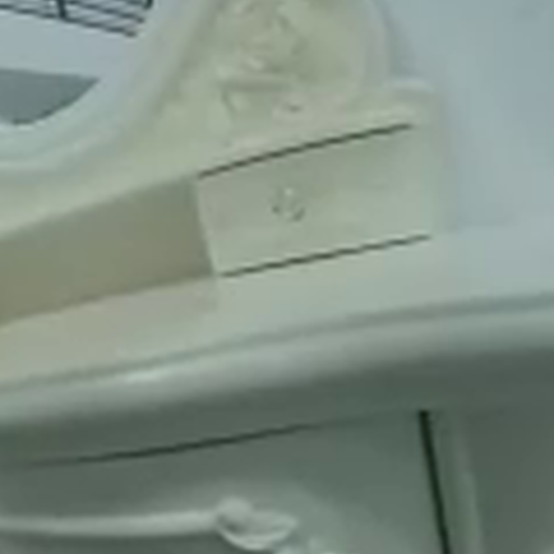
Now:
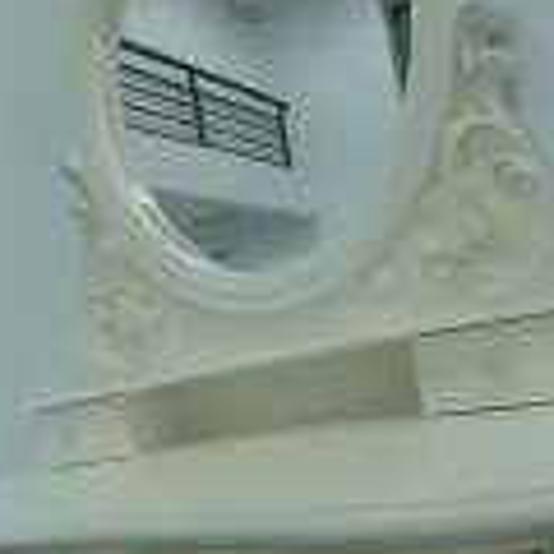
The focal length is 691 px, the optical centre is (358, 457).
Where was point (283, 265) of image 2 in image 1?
[67, 113]
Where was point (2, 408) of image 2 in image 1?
out of view
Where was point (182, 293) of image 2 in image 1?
out of view
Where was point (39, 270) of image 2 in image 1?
out of view
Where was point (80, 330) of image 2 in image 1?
out of view
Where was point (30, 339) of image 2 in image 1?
out of view
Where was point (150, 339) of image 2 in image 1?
out of view
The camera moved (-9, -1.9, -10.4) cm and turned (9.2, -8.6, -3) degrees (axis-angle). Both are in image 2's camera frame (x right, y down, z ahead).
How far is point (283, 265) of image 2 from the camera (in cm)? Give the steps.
Same point in image 1: (67, 113)
Lens distortion: too large to triangulate
Depth: about 82.4 cm
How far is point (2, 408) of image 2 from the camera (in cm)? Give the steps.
Same point in image 1: out of view, so can't triangulate
Depth: about 110.4 cm
